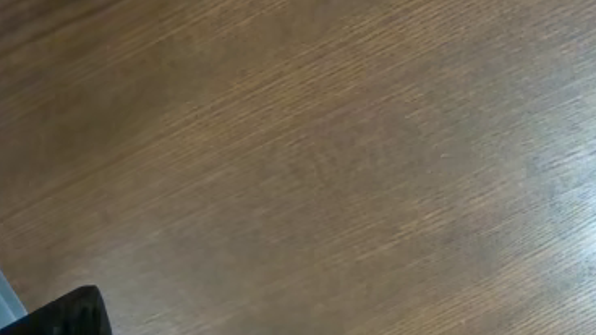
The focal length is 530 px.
<question>What's the camera-distance offset of point (36, 285) beyond point (533, 250)? Answer in a sentence.</question>
<answer>The camera's distance to point (36, 285) is greater than its distance to point (533, 250) by 44 mm.</answer>
<question>What's the camera-distance offset of point (151, 258) beyond point (459, 67)? Answer in a sentence.</question>
<answer>The camera's distance to point (151, 258) is greater than its distance to point (459, 67) by 48 mm.</answer>
<question>Would you say point (62, 115) lies more than 700 mm from where the camera is?</question>
<answer>no</answer>
